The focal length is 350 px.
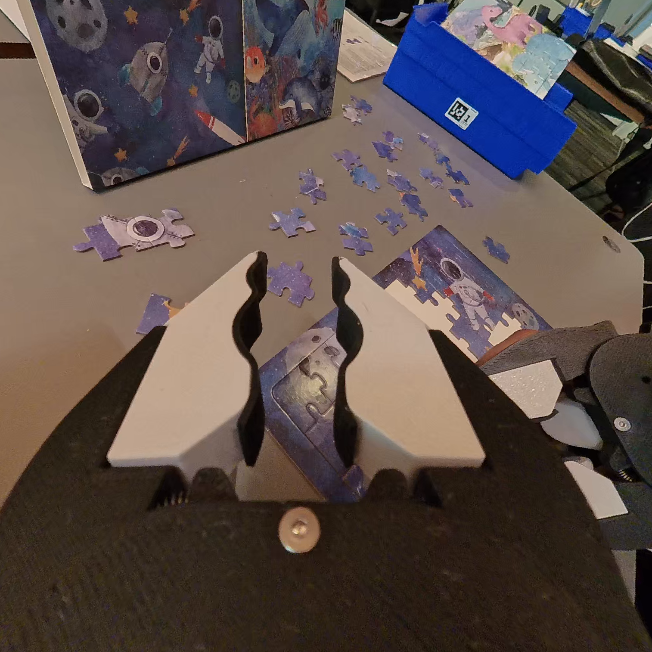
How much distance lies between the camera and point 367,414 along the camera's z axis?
0.074m

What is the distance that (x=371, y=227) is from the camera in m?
0.333

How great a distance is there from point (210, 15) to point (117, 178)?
13.2cm

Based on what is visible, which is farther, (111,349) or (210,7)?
(210,7)

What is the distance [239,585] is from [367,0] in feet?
8.205

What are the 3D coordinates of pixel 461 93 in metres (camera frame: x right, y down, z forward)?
(0.201, -0.350, 0.499)

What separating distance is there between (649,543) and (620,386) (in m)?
0.064

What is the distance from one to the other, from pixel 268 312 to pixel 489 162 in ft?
1.672

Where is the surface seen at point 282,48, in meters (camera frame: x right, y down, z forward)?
(-0.040, -0.252, 0.288)

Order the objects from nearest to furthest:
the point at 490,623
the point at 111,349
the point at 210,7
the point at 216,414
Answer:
the point at 490,623 < the point at 216,414 < the point at 111,349 < the point at 210,7

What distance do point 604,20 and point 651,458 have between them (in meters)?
7.145

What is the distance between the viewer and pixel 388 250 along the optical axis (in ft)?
1.075

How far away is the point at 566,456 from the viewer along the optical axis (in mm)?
199

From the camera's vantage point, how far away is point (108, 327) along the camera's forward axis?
183 millimetres

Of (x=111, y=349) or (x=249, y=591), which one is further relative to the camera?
(x=111, y=349)

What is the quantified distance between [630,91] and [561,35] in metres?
0.716

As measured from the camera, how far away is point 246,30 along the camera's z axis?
250 millimetres

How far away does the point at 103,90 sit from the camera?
0.613 ft

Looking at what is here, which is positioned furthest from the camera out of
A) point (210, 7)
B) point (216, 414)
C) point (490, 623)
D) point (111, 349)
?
point (210, 7)

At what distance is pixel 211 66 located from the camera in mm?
239

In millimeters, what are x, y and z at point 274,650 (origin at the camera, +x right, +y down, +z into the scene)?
(-6, 37, 44)

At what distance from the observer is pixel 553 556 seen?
57mm
